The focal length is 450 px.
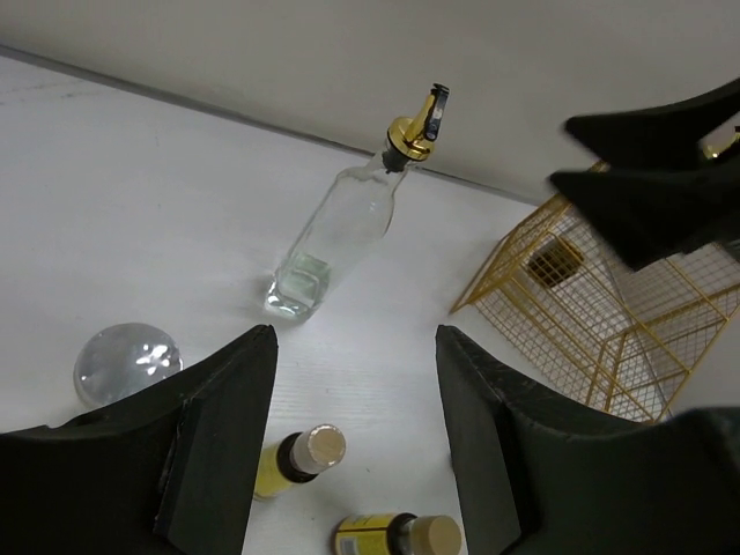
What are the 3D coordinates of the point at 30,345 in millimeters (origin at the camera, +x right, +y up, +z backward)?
(-283, -50, -370)

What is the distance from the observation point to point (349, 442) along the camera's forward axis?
1.524 ft

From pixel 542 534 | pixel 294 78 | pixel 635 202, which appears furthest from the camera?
pixel 294 78

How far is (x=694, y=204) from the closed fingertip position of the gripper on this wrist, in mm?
228

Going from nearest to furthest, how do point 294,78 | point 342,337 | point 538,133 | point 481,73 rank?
point 342,337, point 294,78, point 481,73, point 538,133

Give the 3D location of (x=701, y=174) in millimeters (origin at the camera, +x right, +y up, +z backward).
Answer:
(184, 62, -250)

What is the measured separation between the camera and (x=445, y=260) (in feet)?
2.190

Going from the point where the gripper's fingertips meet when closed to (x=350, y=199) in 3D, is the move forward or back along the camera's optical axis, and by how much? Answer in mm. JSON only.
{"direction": "forward", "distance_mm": 204}

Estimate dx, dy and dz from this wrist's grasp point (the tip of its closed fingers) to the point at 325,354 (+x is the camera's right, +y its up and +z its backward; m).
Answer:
(-0.047, -0.061, -0.349)

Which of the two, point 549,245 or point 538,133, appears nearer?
point 549,245

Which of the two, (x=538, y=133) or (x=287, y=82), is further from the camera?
(x=538, y=133)

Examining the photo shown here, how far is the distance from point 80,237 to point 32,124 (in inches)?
5.54

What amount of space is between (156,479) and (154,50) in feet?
1.945

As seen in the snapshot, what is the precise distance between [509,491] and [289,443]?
277 mm

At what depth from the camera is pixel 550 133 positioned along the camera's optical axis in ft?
2.468

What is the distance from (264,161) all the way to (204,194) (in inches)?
4.10

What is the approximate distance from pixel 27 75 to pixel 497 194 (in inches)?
27.25

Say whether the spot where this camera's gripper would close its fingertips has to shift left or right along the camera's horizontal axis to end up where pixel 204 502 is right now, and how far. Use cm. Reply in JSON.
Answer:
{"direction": "left", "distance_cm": 2.7}

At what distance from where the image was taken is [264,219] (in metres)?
0.544

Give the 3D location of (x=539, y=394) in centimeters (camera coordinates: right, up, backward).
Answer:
(3.2, -2.1, -8.7)

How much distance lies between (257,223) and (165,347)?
0.281 metres

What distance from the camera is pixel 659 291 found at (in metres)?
0.819

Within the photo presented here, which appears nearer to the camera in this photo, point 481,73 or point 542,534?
point 542,534

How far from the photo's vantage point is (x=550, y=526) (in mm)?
61

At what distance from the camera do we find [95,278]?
41.8 centimetres

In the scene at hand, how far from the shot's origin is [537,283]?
732 mm

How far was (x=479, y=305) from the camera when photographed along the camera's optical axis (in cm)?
65.1
